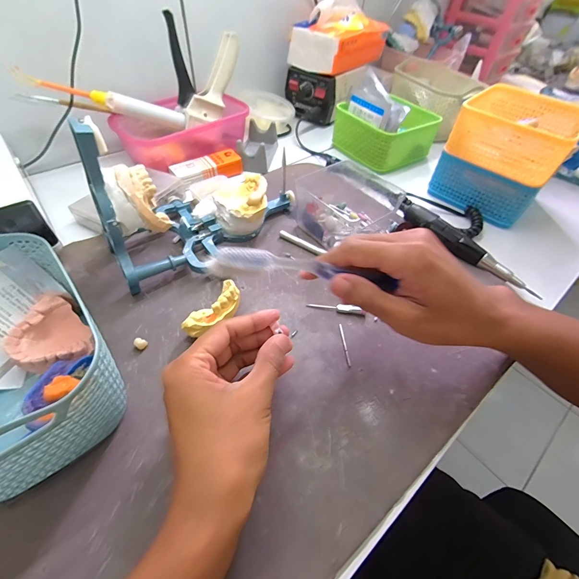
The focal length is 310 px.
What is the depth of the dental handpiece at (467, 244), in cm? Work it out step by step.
Edge pixels: (401, 204), (541, 297)
Real size ~ 20.1 cm
Apparent size = sqrt((541 - 401)**2 + (297 - 204)**2) = 168 px
Depth = focal length * real size / apparent size = 310 * 20.1 / 168 = 37.1 cm
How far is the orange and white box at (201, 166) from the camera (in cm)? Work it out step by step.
Edge pixels: (173, 175), (241, 158)
Real size ~ 10.2 cm
Apparent size = sqrt((241 - 173)**2 + (175 - 158)**2) = 70 px
Depth = focal length * real size / apparent size = 310 * 10.2 / 70 = 45.2 cm
